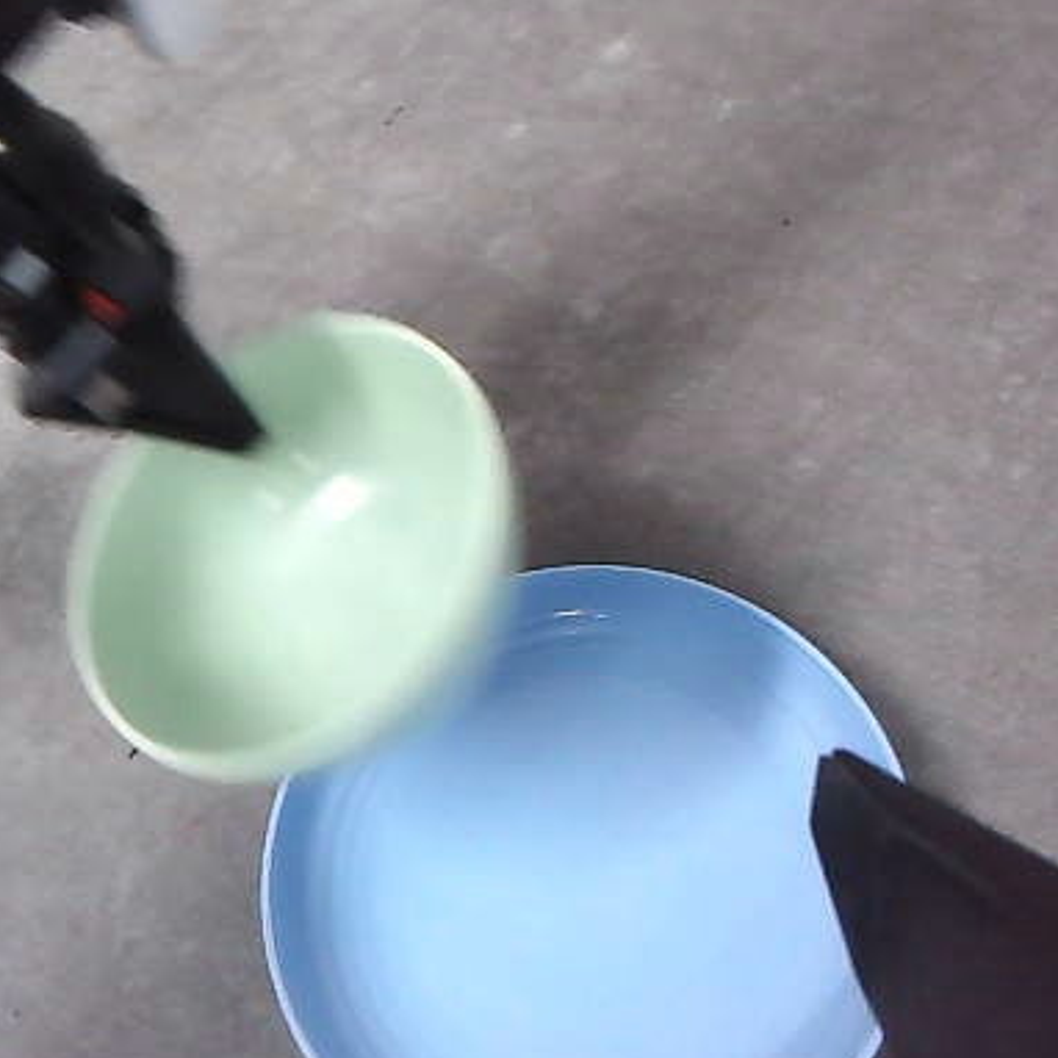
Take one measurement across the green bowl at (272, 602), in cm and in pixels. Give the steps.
True size ≈ 14.2 cm
Opposite edges: (107, 716), (483, 403)
Size in pixels = √((483 - 107)² + (716 - 403)²) = 489 px
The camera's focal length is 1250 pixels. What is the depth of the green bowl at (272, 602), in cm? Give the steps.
Distance = focal length × true size / size in pixels = 1250 × 14.2 / 489 = 36.3 cm
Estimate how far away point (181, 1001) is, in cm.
41.5
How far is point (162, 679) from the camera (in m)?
0.382
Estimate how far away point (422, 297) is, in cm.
57.4
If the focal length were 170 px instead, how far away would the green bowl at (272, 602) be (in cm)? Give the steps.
Distance = focal length × true size / size in pixels = 170 × 14.2 / 489 = 4.9 cm
